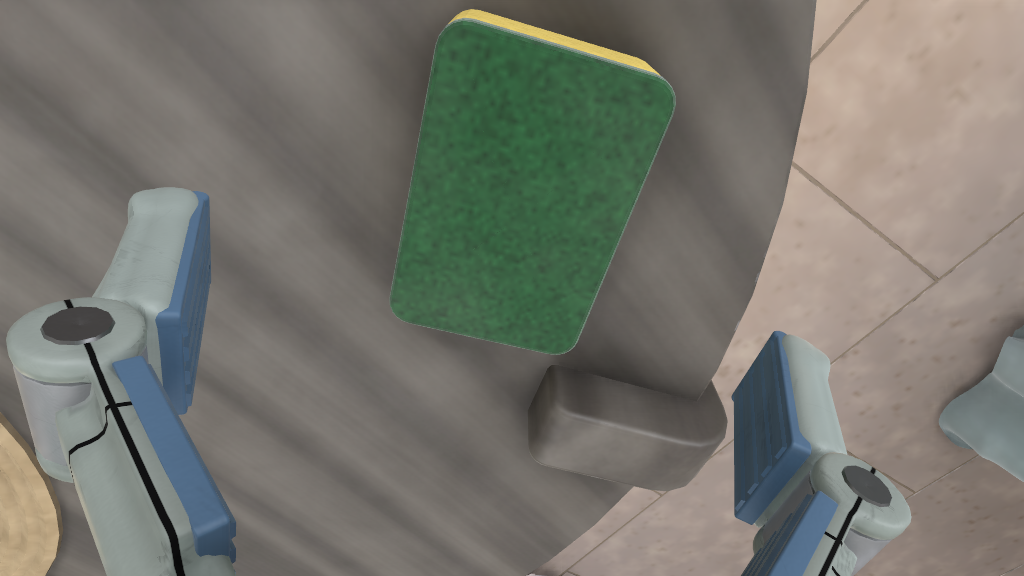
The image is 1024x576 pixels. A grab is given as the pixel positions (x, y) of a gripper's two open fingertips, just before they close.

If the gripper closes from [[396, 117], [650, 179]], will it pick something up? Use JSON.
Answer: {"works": true}

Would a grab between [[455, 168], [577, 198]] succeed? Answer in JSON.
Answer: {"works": false, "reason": "too_narrow"}

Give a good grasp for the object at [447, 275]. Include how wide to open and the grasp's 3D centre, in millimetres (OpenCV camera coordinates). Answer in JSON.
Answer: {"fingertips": [[385, 151], [640, 217]], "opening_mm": 87, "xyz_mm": [2, -34, 181]}

